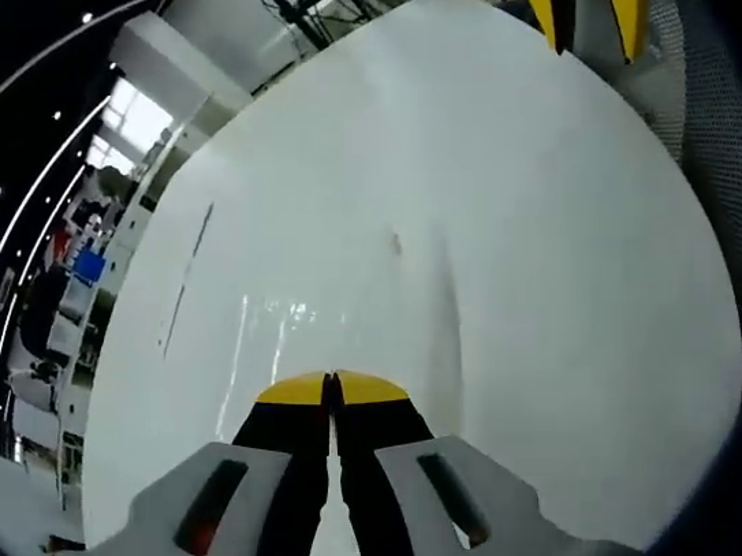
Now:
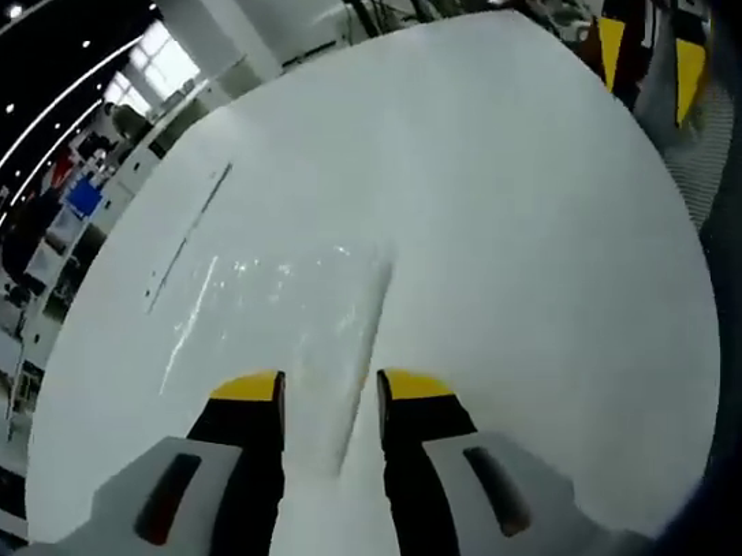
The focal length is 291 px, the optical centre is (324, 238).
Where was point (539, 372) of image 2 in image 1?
[473, 365]
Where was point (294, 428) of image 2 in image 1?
hidden
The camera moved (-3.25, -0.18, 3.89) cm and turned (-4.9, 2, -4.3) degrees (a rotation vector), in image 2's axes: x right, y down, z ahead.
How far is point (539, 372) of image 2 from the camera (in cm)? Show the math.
Same point in image 1: (473, 365)
Lens distortion: too large to triangulate
Depth ~ 9.9 cm
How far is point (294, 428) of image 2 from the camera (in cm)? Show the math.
Same point in image 1: hidden, so can't triangulate
Depth ~ 15.7 cm
